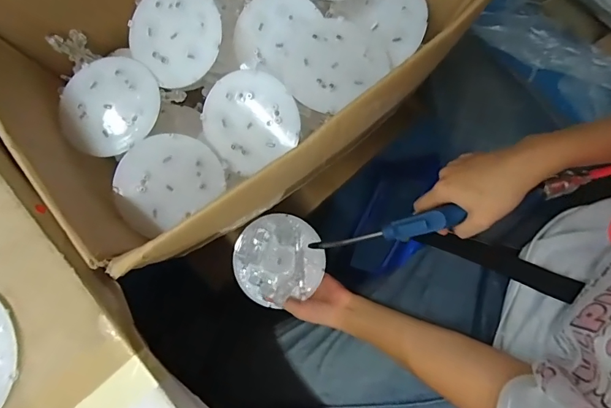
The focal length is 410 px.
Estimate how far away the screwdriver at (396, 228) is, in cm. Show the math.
Edge pixels: (310, 248), (461, 207)
True size parallel to the image plane ~ 17.0 cm
Size in the image = sqrt((461 - 310)**2 + (248 - 207)**2) = 156 px
Distance = focal length * true size / size in the image = 410 * 17.0 / 156 = 44.7 cm
